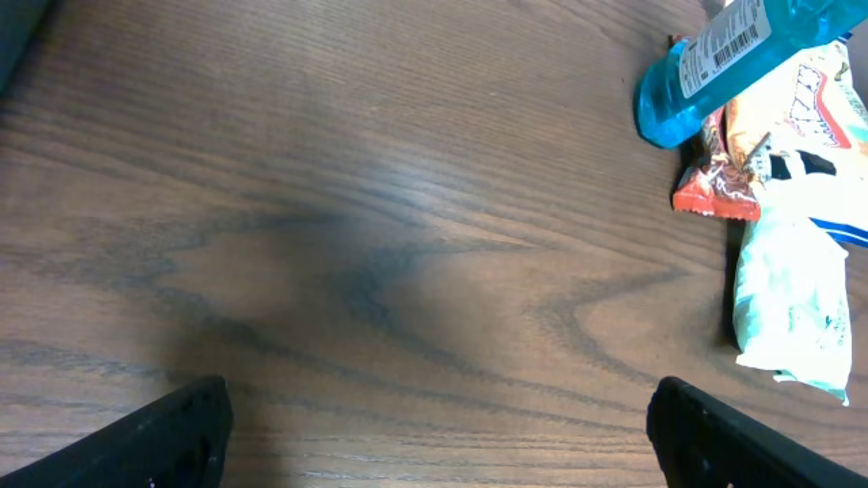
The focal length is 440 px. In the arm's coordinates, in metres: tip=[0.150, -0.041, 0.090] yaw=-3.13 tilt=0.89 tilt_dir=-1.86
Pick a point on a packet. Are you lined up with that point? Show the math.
Packet: at (796, 117)
Spot straight below the gripper: (348, 408)
Offset right in the image: about 0.319 m
Offset up in the image: about 0.215 m
Image right, in the arm's axes = (cos(yaw), sin(yaw)) = (cos(-3.13), sin(-3.13)) = (-1.000, -0.012)
Image up, in the arm's axes = (-sin(yaw), cos(yaw)) = (0.012, -1.000)
Move = offset right * image right + offset up * image up = 0.319 * (-1.000, -0.012) + 0.215 * (0.012, -1.000) = (-0.316, -0.219) m
Goal = tip + move = (0.150, -0.041) + (-0.316, -0.219) = (-0.166, -0.260) m
Distance to move = sqrt((-0.316)^2 + (-0.219)^2) = 0.384 m
Lined up (within 0.02 m)? 0.384 >= 0.02, so no
